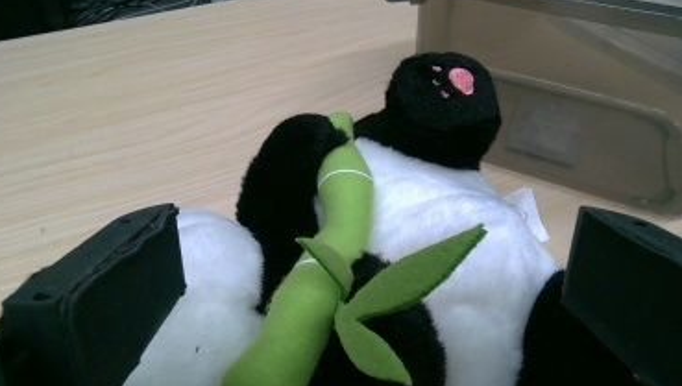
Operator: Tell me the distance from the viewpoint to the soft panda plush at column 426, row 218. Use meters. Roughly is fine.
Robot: 0.13 meters
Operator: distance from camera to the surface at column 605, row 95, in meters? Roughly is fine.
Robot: 0.22 meters
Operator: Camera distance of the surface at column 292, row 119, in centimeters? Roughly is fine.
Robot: 16 centimeters
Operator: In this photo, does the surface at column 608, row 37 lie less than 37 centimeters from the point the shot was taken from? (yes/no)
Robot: yes
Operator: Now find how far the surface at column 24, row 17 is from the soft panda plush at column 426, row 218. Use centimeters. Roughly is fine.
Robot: 189 centimeters
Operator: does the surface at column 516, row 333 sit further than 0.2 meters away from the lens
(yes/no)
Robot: no
